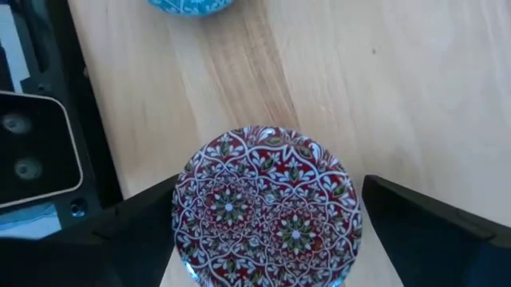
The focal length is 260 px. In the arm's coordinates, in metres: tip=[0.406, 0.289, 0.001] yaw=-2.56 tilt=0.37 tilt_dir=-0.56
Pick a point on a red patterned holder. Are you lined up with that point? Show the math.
Red patterned holder: pixel (267, 208)
Where the gripper would land: (279, 187)
Gap right in the image ≈ -0.002 m
Gap up in the image ≈ -0.001 m
Image right, in the arm's axes = (cos(yaw), sin(yaw)) = (cos(-2.56), sin(-2.56)) = (-0.836, -0.549)
Image up, in the arm's axes = (-sin(yaw), cos(yaw)) = (0.549, -0.836)
Move = gap right · image right + gap up · image up = -0.002 · (-0.836, -0.549) + (-0.001) · (0.549, -0.836) = (0.001, 0.002) m
Goal = tip + move = (0.406, 0.289) + (0.001, 0.002) = (0.407, 0.291) m
Distance to move = √(0.001² + 0.002²) = 0.002 m
Lined up (within 0.02 m)? 0.002 < 0.02, so yes
